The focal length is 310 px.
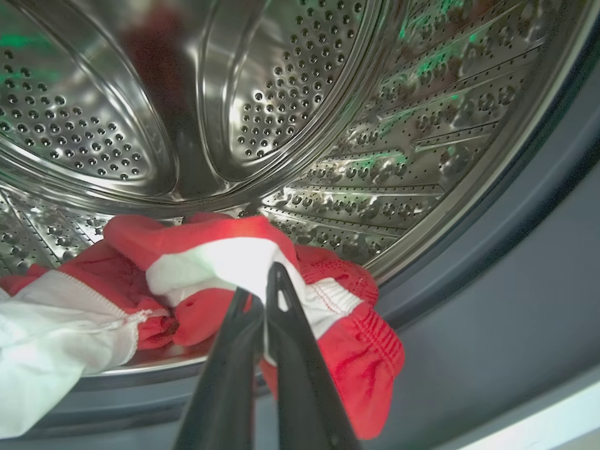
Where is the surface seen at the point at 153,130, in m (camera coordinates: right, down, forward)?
(-0.180, -0.116, 0.366)

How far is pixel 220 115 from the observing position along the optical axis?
38.2cm

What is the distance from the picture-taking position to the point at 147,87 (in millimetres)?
340

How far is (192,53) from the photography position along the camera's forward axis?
1.101 feet

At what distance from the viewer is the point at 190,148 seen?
1.281ft

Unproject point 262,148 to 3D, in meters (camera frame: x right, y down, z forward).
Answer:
(-0.049, -0.100, 0.401)

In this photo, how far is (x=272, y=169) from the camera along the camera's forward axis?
15.91 inches

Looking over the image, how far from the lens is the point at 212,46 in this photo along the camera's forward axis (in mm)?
337

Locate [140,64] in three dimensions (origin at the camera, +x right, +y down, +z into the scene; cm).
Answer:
(-17.6, -17.9, 32.7)

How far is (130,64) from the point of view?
1.063ft

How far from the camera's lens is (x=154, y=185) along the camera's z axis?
0.39 m

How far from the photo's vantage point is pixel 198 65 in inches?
13.59
